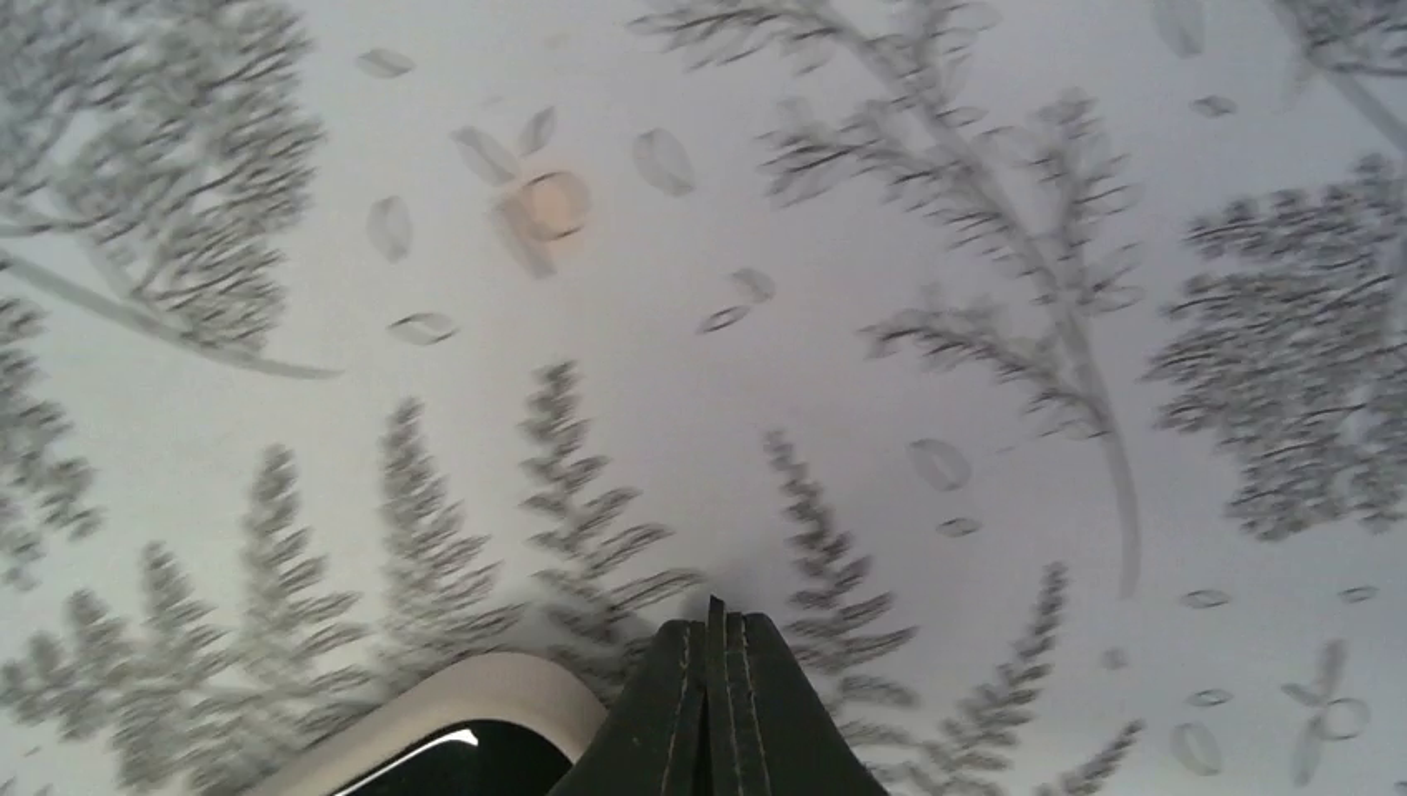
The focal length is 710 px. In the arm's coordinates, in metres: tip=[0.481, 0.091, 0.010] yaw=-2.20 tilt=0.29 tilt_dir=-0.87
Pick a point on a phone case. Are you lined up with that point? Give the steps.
Phone case: at (510, 687)
Where the gripper would land: (720, 657)
Offset right in the image ≈ -0.028 m
Offset up in the image ≈ -0.002 m
Image right, in the arm's axes = (cos(yaw), sin(yaw)) = (cos(-2.20), sin(-2.20)) = (-0.589, -0.808)
Image up, in the arm's axes = (-sin(yaw), cos(yaw)) = (0.808, -0.589)
Move = offset right × image right + offset up × image up = -0.028 × (-0.589, -0.808) + (-0.002) × (0.808, -0.589) = (0.015, 0.024) m
Target = tip + move = (0.481, 0.091) + (0.015, 0.024) = (0.496, 0.115) m
Length of the move = √(0.015² + 0.024²) = 0.028 m
Lined up (within 0.02 m)? 0.028 ≥ 0.02, so no
